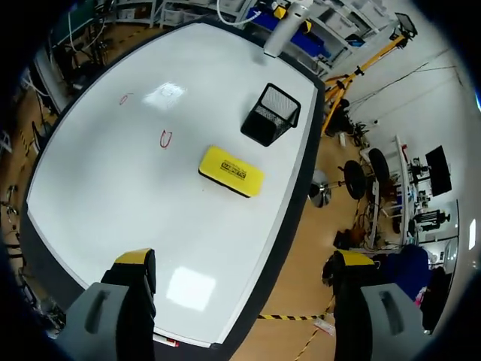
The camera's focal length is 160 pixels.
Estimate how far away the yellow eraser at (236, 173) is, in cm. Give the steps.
Physical size ≈ 11.2 cm
Edge pixels: (203, 158), (261, 186)
Size in the image = √((261 − 203)² + (186 − 158)²) = 64 px
Depth = focal length × physical size ÷ size in the image = 160 × 11.2 ÷ 64 = 28.0 cm
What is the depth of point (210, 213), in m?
0.27
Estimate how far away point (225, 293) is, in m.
0.24
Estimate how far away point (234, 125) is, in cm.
32.0
